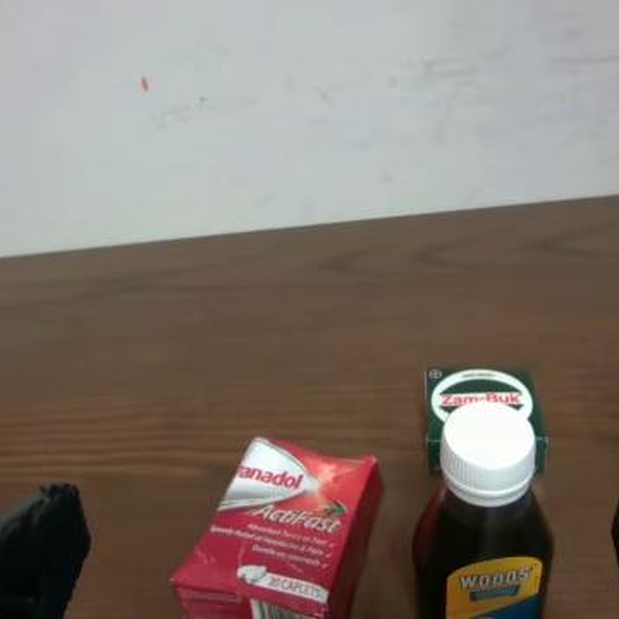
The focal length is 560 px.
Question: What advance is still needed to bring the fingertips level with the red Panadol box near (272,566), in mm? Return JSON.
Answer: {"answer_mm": 92}

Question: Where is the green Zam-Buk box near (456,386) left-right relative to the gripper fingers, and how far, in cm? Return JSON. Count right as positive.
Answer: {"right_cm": 7.1}

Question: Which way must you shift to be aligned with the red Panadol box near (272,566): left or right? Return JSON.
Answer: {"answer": "left"}

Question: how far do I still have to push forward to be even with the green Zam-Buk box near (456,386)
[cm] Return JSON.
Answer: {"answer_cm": 20.6}

